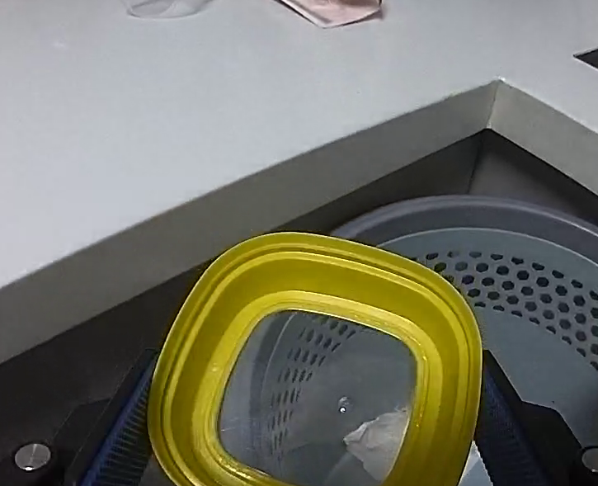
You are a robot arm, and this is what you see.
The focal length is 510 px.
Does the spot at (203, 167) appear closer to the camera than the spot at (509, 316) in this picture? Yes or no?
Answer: Yes
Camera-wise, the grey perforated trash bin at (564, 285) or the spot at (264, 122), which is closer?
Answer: The spot at (264, 122)
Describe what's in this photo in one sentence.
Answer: A gripper holds a yellow-rimmed lid with a clear centre over a grey perforated container, next to a white counter.
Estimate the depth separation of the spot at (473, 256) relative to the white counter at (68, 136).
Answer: 85 millimetres
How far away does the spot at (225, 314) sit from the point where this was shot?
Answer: 123 millimetres
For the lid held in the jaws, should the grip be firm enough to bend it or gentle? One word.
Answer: Gentle
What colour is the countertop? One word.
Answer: White
